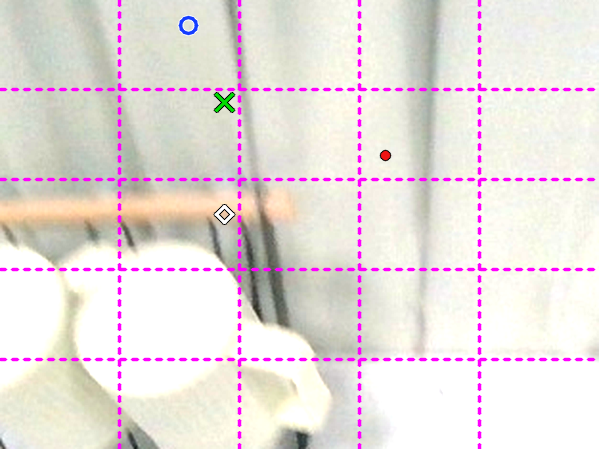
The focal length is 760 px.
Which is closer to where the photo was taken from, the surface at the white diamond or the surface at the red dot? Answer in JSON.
{"answer": "surface at the white diamond"}

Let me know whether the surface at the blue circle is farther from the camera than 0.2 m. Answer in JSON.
{"answer": true}

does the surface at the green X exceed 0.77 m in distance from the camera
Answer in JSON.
{"answer": false}

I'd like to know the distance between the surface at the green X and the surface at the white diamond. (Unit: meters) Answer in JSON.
{"answer_m": 0.090}

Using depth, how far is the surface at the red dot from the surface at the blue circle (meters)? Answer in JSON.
{"answer_m": 0.122}

